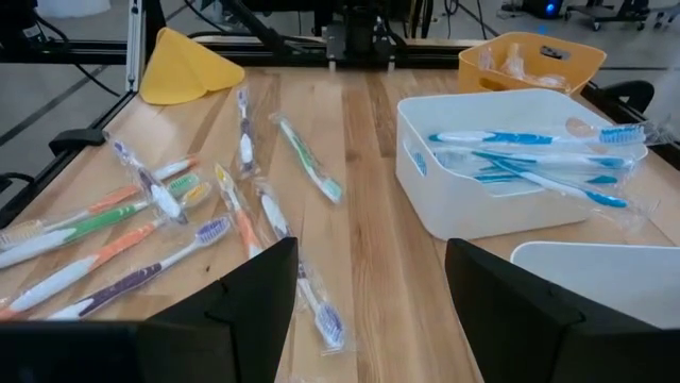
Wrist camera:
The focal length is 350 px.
Operator: Tool tip moves 8cm along its heading. Still short of the green toothbrush at [60, 237] afterwards?
A. No
B. Yes
Robot: B.
Operator: Can you tell how far the orange accent at [131, 238] is from the camera?
A. 56.1cm
B. 30.7cm
Robot: B.
Operator: For the orange accent at [131, 238], what's the left/right correction for the gripper?
A. left: 19.8cm
B. right: 19.8cm
Robot: A.
Operator: If the gripper were to line up with the green toothbrush at [60, 237], would it shift left or right?
A. left
B. right
Robot: A.
